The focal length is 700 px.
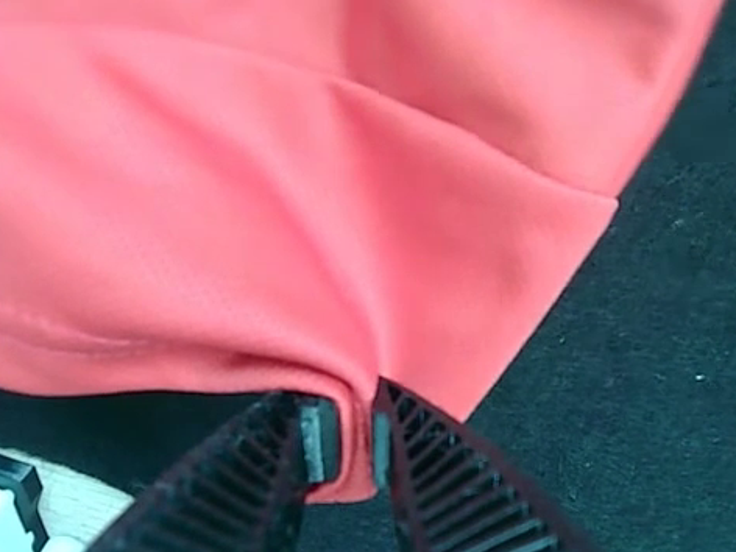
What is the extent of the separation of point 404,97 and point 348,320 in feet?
0.150

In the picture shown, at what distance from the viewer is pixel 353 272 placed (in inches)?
5.70

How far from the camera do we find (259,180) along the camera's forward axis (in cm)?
13.9

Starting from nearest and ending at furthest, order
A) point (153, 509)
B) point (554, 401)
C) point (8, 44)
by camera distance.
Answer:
1. point (153, 509)
2. point (8, 44)
3. point (554, 401)

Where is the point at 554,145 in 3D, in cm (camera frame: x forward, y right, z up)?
(13.7, 3.6, 2.5)

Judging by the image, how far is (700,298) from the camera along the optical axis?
0.520 feet

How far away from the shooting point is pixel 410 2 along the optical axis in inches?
5.10

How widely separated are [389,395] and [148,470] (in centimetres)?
9.0

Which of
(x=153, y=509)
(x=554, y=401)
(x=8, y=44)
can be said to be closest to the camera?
(x=153, y=509)

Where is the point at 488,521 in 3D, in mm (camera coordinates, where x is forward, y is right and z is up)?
(92, 16, -32)

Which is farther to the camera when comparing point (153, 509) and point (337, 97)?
point (337, 97)

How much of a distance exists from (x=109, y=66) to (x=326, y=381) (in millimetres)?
71

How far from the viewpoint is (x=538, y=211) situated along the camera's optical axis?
0.458ft

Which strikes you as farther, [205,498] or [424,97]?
[424,97]

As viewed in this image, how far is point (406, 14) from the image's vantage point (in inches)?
5.15

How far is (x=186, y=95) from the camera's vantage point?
0.135m

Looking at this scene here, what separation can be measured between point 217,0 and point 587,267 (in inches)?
3.74

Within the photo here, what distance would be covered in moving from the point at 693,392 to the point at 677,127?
0.066 m

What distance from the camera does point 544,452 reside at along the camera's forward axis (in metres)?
0.178

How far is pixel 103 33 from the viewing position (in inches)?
5.27

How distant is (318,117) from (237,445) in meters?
0.066

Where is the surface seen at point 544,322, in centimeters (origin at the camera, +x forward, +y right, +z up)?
(16.3, 4.2, -1.1)

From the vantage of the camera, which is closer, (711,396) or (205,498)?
(205,498)
